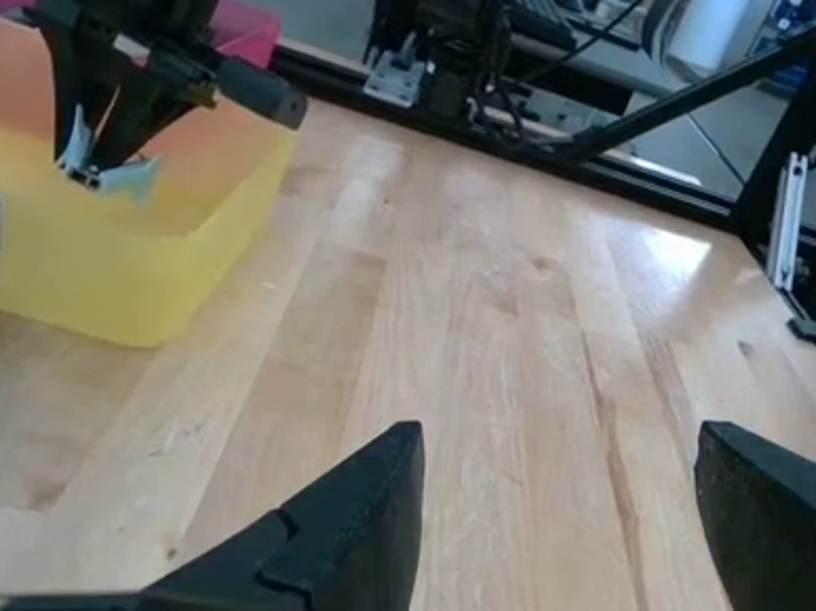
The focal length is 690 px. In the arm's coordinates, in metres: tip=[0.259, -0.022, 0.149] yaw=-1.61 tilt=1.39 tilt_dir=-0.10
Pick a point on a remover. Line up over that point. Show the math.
Remover: at (95, 159)
Going straight down, the gripper lands: below the image
Gap right in the image ≈ -0.198 m
Gap up in the image ≈ 0.272 m
Image right, in the arm's axes = (cos(yaw), sin(yaw)) = (cos(-1.61), sin(-1.61)) = (-0.039, -0.999)
Image up, in the arm's axes = (-sin(yaw), cos(yaw)) = (0.999, -0.039)
Move = gap right × image right + gap up × image up = -0.198 × (-0.039, -0.999) + 0.272 × (0.999, -0.039) = (0.279, 0.187) m
Target = tip + move = (0.259, -0.022) + (0.279, 0.187) = (0.538, 0.165) m
Distance to move = √(0.279² + 0.187²) = 0.336 m
Lined up to begin with (within 0.02 m)? 0.336 ≥ 0.02, so no
